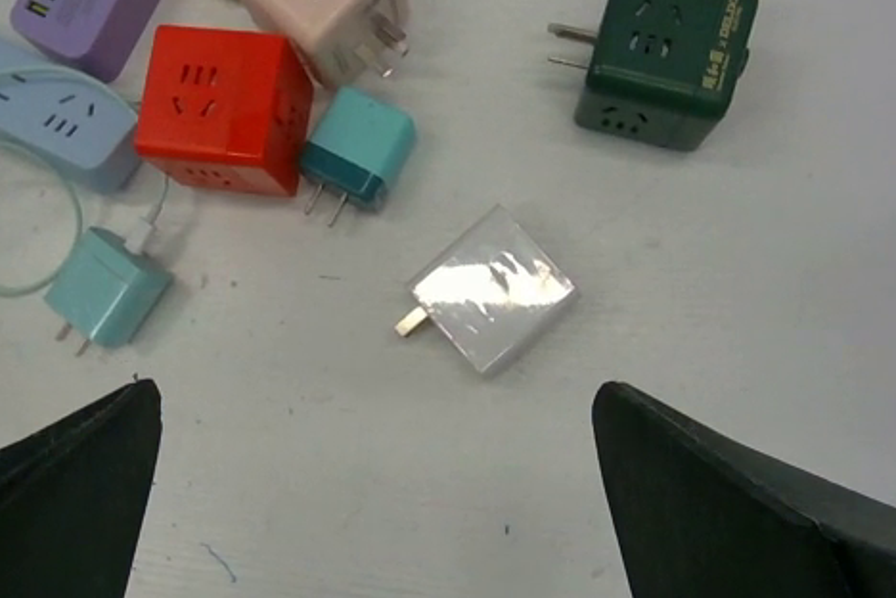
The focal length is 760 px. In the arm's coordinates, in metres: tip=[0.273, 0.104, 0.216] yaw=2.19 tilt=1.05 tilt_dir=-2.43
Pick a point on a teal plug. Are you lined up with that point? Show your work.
Teal plug: at (360, 144)
Spot straight below the gripper: (447, 421)
Offset right in the picture ≈ -0.035 m
Offset up in the picture ≈ 0.123 m
Picture right, in the arm's axes = (cos(yaw), sin(yaw)) = (cos(2.19), sin(2.19)) = (-0.580, 0.814)
Picture up, in the arm's axes = (-sin(yaw), cos(yaw)) = (-0.814, -0.580)
Move = offset right × picture right + offset up × picture up = -0.035 × (-0.580, 0.814) + 0.123 × (-0.814, -0.580) = (-0.080, -0.100) m
Goal = tip + move = (0.273, 0.104) + (-0.080, -0.100) = (0.193, 0.004) m
Distance to move = √((-0.080)² + (-0.100)²) = 0.128 m
Lined up (within 0.02 m)? 0.128 ≥ 0.02, so no
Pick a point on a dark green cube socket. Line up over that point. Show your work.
Dark green cube socket: at (667, 64)
Spot straight below the gripper: (447, 421)
Offset right in the picture ≈ 0.093 m
Offset up in the picture ≈ 0.138 m
Picture right, in the arm's axes = (cos(yaw), sin(yaw)) = (cos(2.19), sin(2.19)) = (-0.580, 0.814)
Picture up, in the arm's axes = (-sin(yaw), cos(yaw)) = (-0.814, -0.580)
Move = offset right × picture right + offset up × picture up = 0.093 × (-0.580, 0.814) + 0.138 × (-0.814, -0.580) = (-0.166, -0.004) m
Goal = tip + move = (0.273, 0.104) + (-0.166, -0.004) = (0.107, 0.100) m
Distance to move = √((-0.166)² + (-0.004)²) = 0.166 m
Lined up to begin with (within 0.02 m)? 0.166 ≥ 0.02, so no
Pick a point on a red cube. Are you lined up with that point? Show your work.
Red cube: at (228, 92)
Spot straight below the gripper: (447, 421)
Offset right in the picture ≈ -0.085 m
Offset up in the picture ≈ 0.136 m
Picture right, in the arm's axes = (cos(yaw), sin(yaw)) = (cos(2.19), sin(2.19)) = (-0.580, 0.814)
Picture up, in the arm's axes = (-sin(yaw), cos(yaw)) = (-0.814, -0.580)
Move = offset right × picture right + offset up × picture up = -0.085 × (-0.580, 0.814) + 0.136 × (-0.814, -0.580) = (-0.061, -0.148) m
Goal = tip + move = (0.273, 0.104) + (-0.061, -0.148) = (0.212, -0.044) m
Distance to move = √((-0.061)² + (-0.148)²) = 0.160 m
Lined up (within 0.02 m)? 0.160 ≥ 0.02, so no
